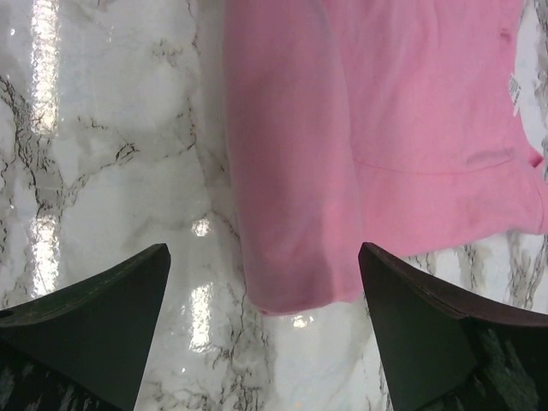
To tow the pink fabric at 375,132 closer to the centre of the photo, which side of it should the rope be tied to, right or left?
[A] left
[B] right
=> [A]
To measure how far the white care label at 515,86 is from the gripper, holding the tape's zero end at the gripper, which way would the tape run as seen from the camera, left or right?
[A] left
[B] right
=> [B]
